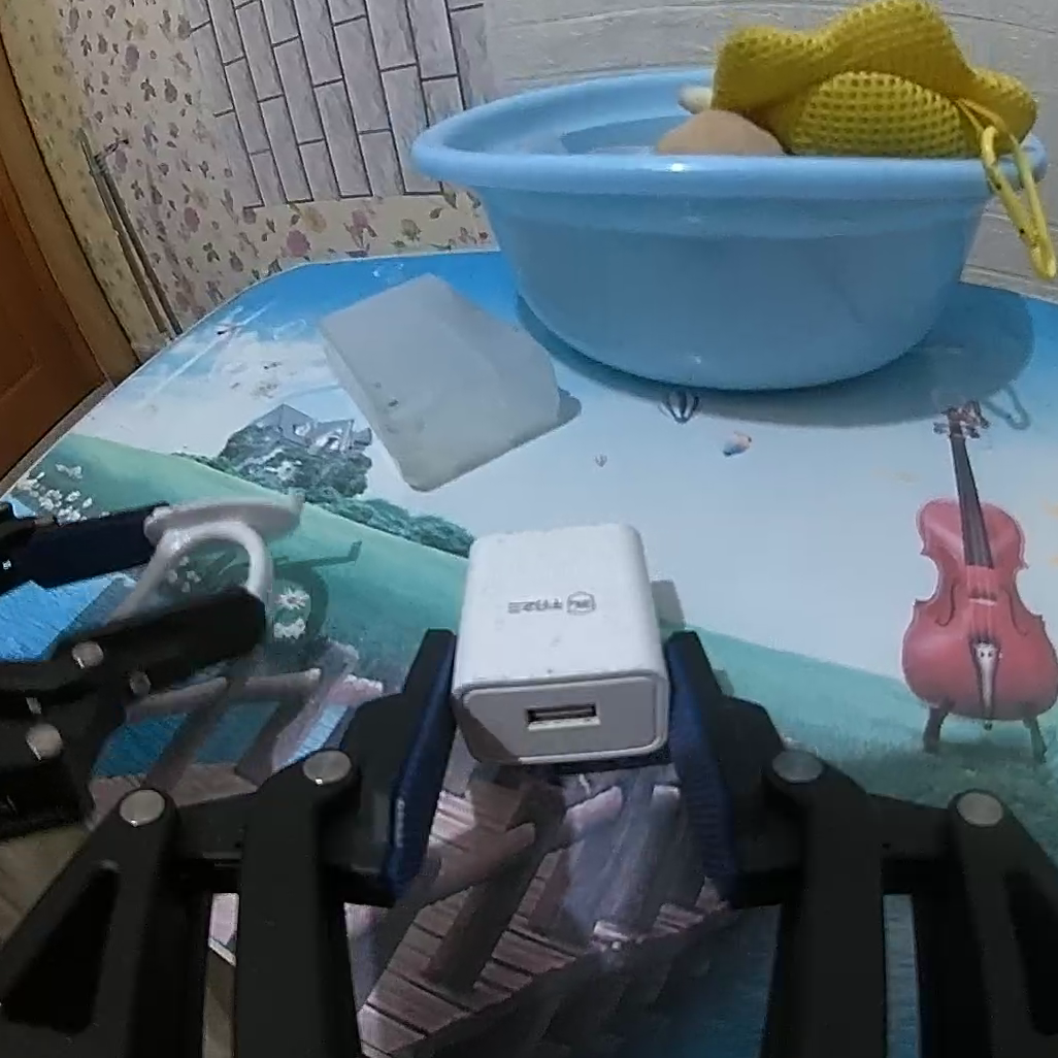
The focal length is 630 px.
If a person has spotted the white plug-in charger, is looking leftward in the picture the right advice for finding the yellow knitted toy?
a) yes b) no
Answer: b) no
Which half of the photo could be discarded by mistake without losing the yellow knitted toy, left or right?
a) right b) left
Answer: b) left
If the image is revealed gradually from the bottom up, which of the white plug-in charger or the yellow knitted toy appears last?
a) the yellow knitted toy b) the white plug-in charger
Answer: a) the yellow knitted toy
